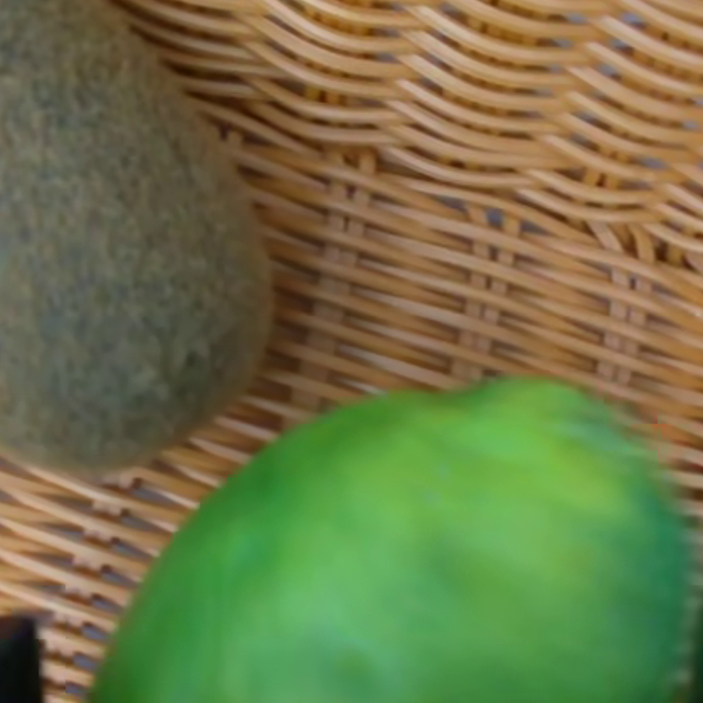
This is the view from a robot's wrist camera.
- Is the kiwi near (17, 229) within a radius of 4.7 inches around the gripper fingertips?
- Yes.
